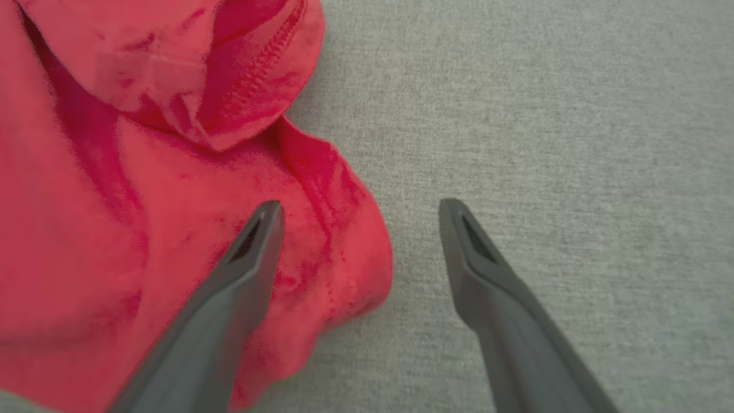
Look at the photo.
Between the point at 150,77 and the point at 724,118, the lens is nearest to the point at 150,77.
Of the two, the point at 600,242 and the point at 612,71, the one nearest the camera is the point at 600,242.
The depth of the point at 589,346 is 11.0 centimetres.
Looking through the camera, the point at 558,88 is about 15.7 centimetres away.
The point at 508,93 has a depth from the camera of 15.5 centimetres.
